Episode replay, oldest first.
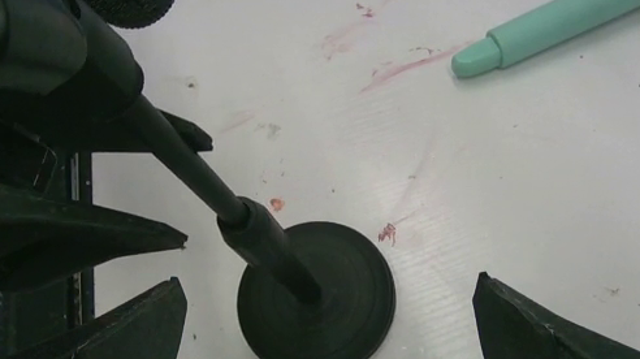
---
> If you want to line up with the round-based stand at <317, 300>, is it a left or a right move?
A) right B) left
B
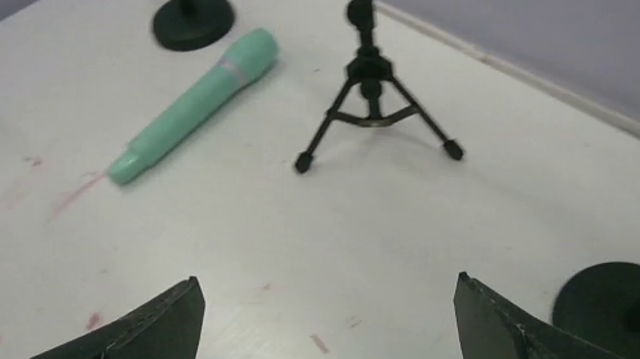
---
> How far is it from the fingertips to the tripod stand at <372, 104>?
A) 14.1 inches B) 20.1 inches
A
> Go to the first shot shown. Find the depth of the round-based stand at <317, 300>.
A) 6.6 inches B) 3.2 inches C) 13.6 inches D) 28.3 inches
C
